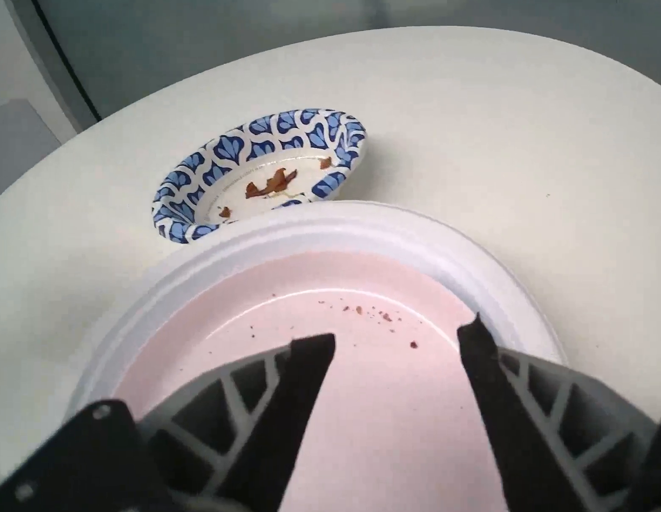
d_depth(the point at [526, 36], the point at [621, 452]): 426 mm
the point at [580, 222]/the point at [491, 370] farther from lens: the point at [580, 222]
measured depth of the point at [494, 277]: 191 mm
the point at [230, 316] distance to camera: 264 mm
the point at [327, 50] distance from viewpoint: 642 mm
